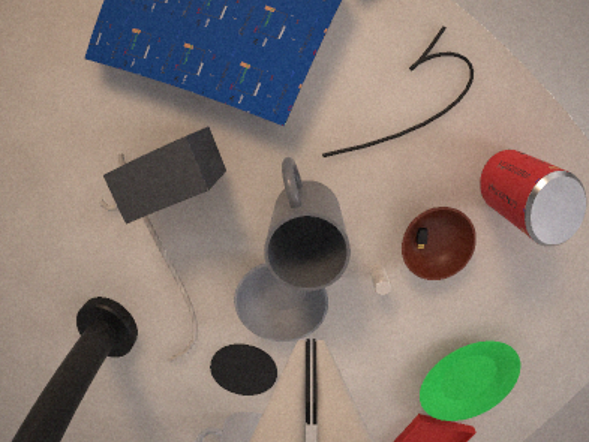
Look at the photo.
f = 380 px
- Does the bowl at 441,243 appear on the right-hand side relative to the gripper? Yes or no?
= yes
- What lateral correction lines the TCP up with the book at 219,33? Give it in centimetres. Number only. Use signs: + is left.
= +8.2
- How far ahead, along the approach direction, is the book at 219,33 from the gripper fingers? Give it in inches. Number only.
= 8.6
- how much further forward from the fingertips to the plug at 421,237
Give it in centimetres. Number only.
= 24.5
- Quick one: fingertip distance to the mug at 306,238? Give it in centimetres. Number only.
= 25.6
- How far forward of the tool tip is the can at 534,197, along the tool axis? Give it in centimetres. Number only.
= 14.7
